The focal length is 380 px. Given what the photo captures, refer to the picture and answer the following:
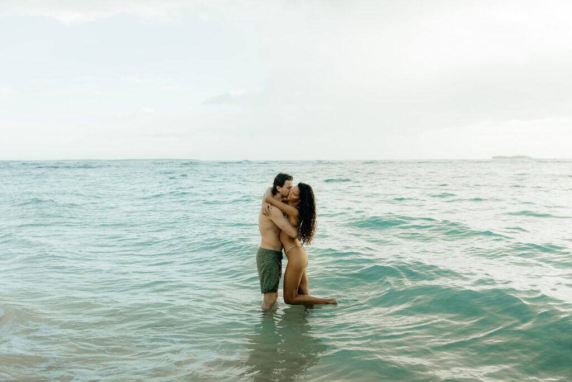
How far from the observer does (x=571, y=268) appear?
24.4 feet

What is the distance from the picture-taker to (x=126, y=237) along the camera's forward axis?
11758mm

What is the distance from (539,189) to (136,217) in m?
24.7

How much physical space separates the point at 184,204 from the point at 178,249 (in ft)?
32.4

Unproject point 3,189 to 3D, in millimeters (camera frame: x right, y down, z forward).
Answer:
(-21512, -127, 28812)

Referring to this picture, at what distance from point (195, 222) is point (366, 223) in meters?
6.34

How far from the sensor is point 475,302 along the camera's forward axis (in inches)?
234

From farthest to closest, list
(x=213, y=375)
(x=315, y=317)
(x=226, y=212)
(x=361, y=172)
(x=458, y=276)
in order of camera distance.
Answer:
(x=361, y=172) > (x=226, y=212) > (x=458, y=276) > (x=315, y=317) > (x=213, y=375)

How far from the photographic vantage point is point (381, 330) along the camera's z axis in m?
5.17

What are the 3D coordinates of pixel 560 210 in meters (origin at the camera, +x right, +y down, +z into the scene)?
(11.13, 0.77, 15.37)

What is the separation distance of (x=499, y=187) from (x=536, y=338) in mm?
24639

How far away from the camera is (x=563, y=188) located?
2533 cm

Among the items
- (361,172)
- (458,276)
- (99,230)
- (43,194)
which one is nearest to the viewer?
(458,276)

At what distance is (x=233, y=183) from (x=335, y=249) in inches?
1053

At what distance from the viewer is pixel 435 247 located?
960cm

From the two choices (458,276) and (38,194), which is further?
(38,194)

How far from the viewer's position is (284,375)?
397 cm

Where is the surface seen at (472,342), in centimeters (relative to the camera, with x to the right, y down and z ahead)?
(233, 190, 475)

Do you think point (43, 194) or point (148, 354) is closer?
point (148, 354)

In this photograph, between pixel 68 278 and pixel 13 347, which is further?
pixel 68 278

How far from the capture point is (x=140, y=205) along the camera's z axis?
19.7 metres

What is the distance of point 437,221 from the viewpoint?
12961 millimetres

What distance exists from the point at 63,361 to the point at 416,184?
3003 cm
